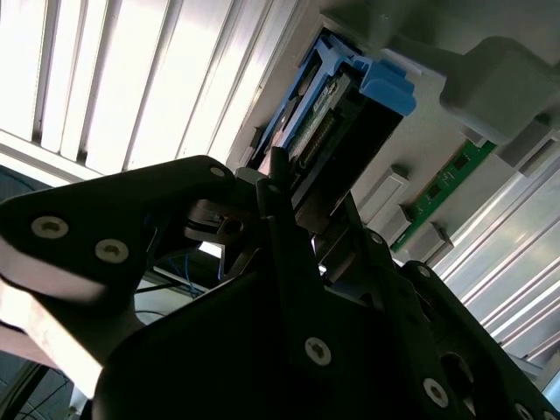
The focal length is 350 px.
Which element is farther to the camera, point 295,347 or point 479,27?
point 479,27

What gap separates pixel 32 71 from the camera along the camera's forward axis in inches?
10.62

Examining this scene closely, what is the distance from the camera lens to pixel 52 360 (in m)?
0.069

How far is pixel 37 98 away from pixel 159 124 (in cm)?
10.2

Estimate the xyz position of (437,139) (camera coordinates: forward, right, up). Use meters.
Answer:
(0.266, 0.123, 0.053)

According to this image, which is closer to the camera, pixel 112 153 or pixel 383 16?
pixel 383 16

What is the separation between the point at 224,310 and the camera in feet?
0.245

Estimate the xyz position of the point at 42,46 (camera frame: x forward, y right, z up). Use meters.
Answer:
(0.260, -0.180, 0.122)

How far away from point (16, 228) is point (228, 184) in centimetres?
5.9

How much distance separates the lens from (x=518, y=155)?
9.96 inches

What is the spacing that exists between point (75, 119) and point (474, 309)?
0.425 metres

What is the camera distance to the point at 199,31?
0.810 ft

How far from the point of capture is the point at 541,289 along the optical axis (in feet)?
1.121

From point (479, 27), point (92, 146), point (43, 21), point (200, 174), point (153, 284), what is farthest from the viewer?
point (153, 284)

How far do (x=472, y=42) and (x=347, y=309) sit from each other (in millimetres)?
232

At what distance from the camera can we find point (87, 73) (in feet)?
0.878

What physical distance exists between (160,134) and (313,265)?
0.788 ft

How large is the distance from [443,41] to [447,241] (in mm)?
157

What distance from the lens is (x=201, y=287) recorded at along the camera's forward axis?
3.873 ft

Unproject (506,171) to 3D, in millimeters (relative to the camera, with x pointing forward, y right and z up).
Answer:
(276, 183, 29)

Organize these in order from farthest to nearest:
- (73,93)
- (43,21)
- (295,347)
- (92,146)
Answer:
1. (92,146)
2. (73,93)
3. (43,21)
4. (295,347)

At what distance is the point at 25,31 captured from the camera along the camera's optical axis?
0.837ft

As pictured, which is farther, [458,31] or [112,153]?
[112,153]
